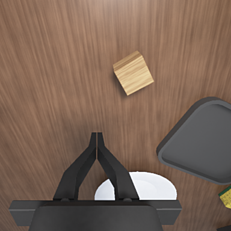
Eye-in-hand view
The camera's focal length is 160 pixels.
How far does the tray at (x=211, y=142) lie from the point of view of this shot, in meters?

About 0.357 meters.

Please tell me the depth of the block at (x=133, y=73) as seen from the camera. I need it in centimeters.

About 23.0 centimeters.

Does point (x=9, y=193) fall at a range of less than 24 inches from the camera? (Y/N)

Y.

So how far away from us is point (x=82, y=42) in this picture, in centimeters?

About 24.5 centimeters.

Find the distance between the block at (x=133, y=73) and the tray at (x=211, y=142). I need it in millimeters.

About 245 millimeters.

